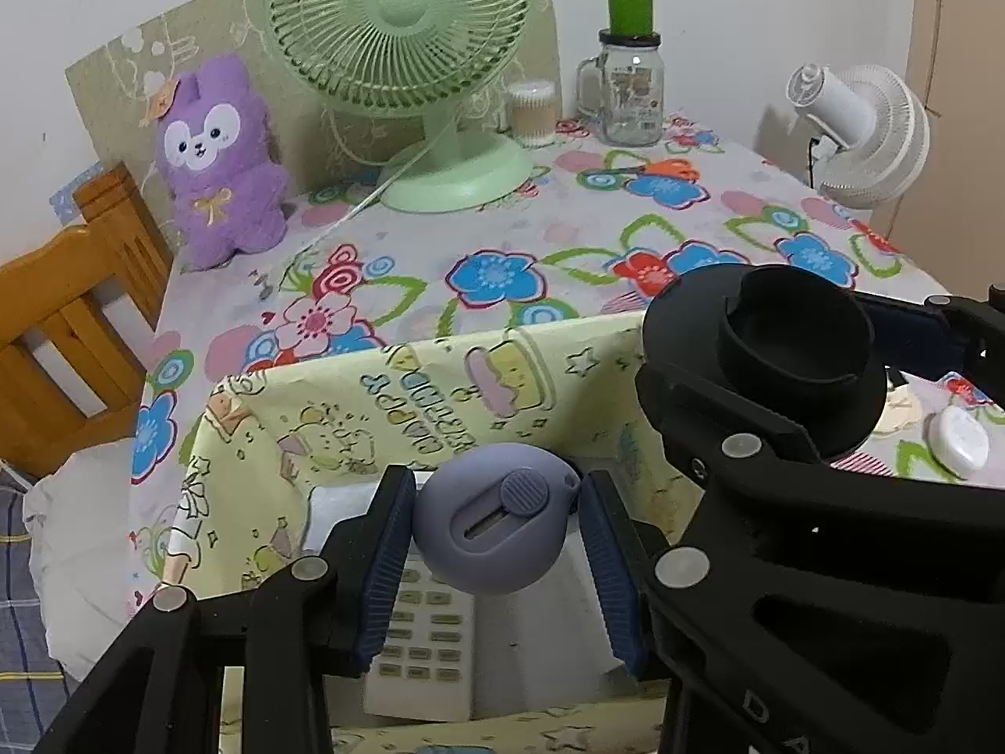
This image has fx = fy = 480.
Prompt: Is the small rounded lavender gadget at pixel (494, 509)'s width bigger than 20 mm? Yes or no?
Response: Yes

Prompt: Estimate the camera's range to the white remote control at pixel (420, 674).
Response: The white remote control at pixel (420, 674) sits about 16.0 cm away.

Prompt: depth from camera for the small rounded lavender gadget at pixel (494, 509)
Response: Maybe 11.4 cm.

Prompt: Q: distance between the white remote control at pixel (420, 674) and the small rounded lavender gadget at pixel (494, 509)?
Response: 10.5 cm or so.

